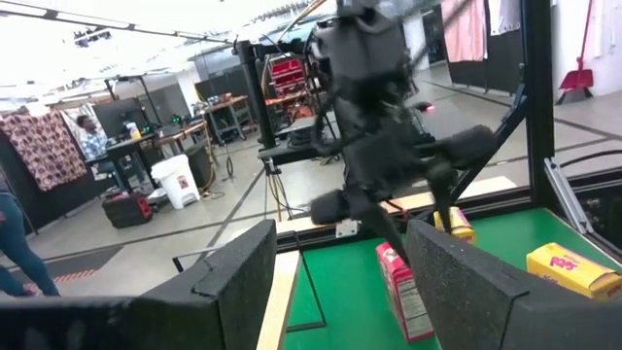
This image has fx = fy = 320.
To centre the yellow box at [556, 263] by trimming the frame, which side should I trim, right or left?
left
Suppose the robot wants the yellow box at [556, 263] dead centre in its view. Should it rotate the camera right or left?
right
